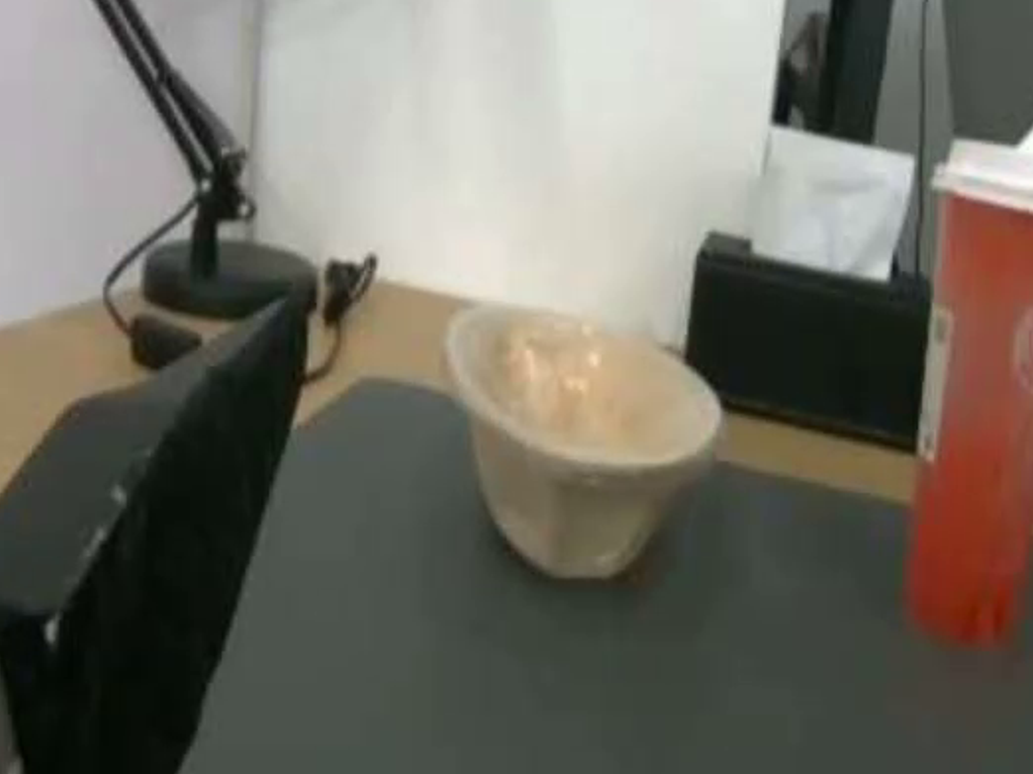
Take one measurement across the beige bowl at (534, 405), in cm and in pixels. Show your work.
Physical size ≈ 14.2 cm
Opposite edges: (447, 336), (666, 510)
Apparent size = √((666 − 447)² + (510 − 336)²) = 280 px
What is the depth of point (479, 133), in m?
0.958
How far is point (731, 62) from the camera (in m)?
0.902
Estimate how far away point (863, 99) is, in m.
1.013
